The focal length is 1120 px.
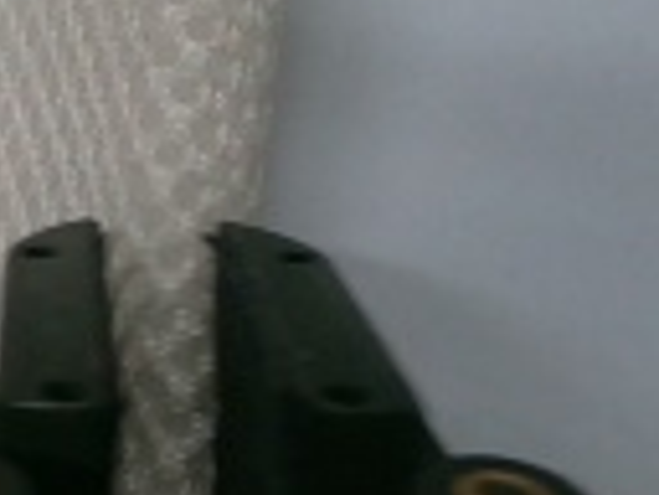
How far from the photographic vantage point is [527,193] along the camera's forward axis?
130mm

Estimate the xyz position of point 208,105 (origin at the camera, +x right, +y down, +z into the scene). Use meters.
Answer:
(-0.013, -0.015, 0.118)

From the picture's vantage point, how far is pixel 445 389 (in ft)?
0.399

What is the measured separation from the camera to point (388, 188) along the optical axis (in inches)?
5.12

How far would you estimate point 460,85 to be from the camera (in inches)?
5.33

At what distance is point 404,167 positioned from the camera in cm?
13.1

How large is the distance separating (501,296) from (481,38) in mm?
32

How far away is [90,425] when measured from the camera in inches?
2.94

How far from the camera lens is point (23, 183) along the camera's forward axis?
0.403 ft

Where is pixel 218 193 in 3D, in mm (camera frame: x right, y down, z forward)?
(-11, -5, 112)

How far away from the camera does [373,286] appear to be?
126 millimetres

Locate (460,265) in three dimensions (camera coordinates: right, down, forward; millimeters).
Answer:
(13, 2, 127)

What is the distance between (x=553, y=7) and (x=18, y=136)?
0.064m

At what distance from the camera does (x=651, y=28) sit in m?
0.139
